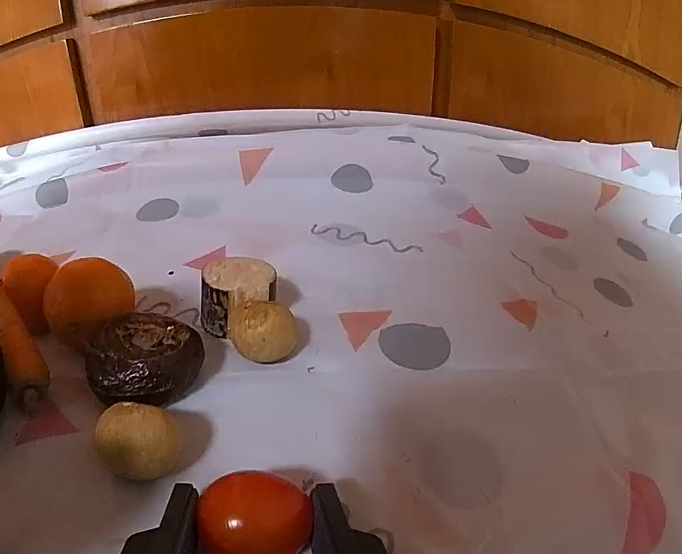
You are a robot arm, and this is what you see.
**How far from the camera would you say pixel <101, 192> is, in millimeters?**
Approx. 300 millimeters.

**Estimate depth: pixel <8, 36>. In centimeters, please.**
Approx. 34.3 centimeters.

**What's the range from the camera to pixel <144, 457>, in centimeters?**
Approx. 11.0 centimeters.

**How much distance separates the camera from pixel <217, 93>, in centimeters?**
Approx. 43.6 centimeters.

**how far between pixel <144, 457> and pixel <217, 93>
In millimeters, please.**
Approx. 419 millimeters.

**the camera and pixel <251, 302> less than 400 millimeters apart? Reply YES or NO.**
YES.

